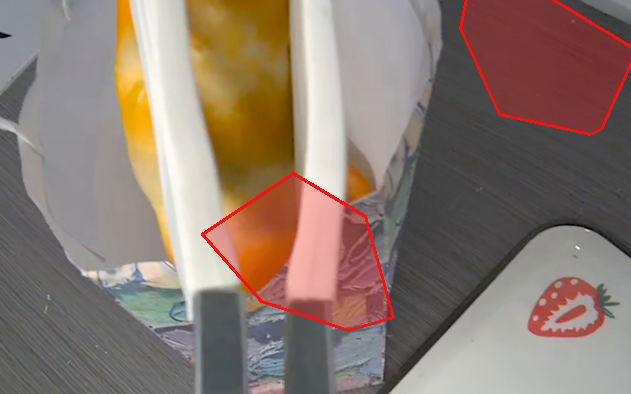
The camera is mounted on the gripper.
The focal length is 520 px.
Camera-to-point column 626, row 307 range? 16.3 inches
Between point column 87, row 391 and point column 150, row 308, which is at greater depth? Point column 87, row 391
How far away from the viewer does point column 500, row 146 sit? 19.4 inches
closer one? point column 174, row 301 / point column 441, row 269 Point column 174, row 301
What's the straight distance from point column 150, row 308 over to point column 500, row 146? 14.8 inches
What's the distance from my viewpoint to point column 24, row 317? 18.1 inches
